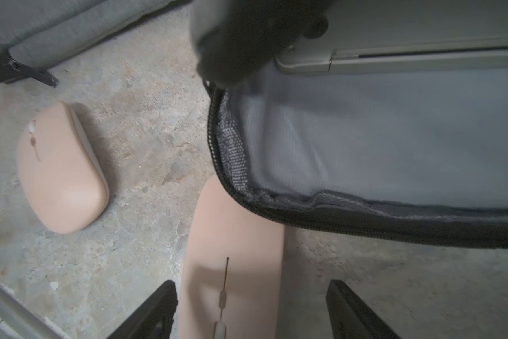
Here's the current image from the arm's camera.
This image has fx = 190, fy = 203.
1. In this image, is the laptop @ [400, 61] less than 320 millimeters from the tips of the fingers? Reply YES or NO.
YES
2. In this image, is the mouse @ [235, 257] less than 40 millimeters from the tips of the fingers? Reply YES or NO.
YES
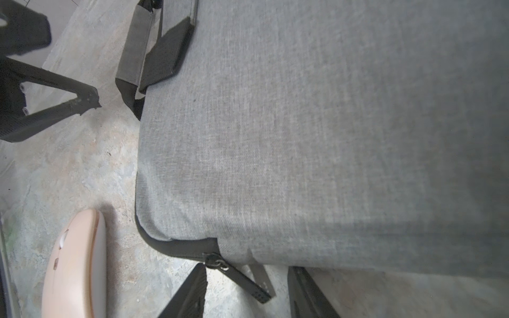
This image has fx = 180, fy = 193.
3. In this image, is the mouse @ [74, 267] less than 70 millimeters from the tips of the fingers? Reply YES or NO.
NO
